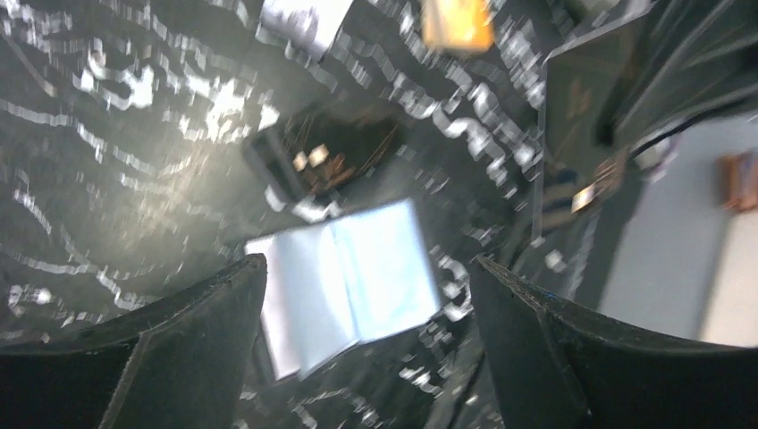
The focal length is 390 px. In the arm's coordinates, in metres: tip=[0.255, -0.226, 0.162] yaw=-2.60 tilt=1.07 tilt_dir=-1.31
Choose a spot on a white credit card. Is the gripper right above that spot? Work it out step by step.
White credit card: at (307, 20)
Spot straight below the gripper: (283, 265)
Offset right in the picture ≈ 0.011 m
Offset up in the picture ≈ 0.183 m
Picture right, in the arm's axes = (cos(yaw), sin(yaw)) = (cos(-2.60), sin(-2.60)) = (-0.857, -0.516)
Picture up, in the arm's axes = (-sin(yaw), cos(yaw)) = (0.516, -0.857)
Move = offset right × picture right + offset up × picture up = 0.011 × (-0.857, -0.516) + 0.183 × (0.516, -0.857) = (0.085, -0.163) m
Goal = tip + move = (0.255, -0.226) + (0.085, -0.163) = (0.340, -0.389) m
Length of the move = √(0.085² + (-0.163)²) = 0.184 m
Lined up (within 0.02 m)? 0.184 ≥ 0.02, so no
